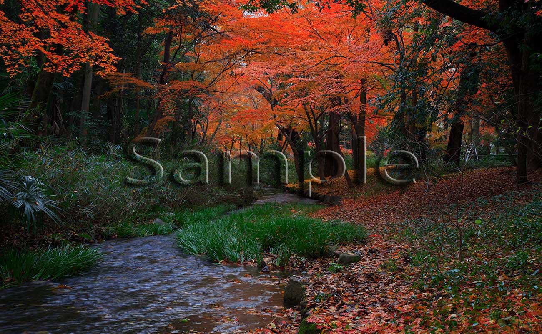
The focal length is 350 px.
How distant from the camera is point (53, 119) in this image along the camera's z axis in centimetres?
1380

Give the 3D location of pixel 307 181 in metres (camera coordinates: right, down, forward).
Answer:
(2.03, 0.81, 19.91)

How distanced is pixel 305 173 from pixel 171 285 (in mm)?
17011

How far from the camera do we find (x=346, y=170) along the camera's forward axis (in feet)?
52.5

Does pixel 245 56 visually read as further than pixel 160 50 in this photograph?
No

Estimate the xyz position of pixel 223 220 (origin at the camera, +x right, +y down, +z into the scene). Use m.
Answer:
(-1.34, 1.50, 9.94)

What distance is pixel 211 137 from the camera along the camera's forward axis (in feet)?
74.2

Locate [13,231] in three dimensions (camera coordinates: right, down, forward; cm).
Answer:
(-470, 118, 643)

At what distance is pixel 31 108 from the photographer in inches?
389

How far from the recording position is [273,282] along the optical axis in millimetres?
5984

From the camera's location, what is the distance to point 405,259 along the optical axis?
5734 millimetres

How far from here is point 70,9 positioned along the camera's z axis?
10.7 m

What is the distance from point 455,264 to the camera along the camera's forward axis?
472 cm

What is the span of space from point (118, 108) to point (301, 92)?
31.3 ft

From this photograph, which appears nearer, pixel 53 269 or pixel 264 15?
pixel 53 269

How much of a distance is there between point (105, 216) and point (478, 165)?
578 inches

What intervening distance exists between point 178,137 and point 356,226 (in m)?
11.7

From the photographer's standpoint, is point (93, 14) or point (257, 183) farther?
point (257, 183)

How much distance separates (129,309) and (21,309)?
4.40 feet

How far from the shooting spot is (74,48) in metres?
10.8

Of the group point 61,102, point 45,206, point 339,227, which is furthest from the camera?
point 61,102

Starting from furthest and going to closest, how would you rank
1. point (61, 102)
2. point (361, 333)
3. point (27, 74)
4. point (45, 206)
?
point (61, 102) > point (27, 74) > point (45, 206) > point (361, 333)

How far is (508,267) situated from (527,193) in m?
5.00
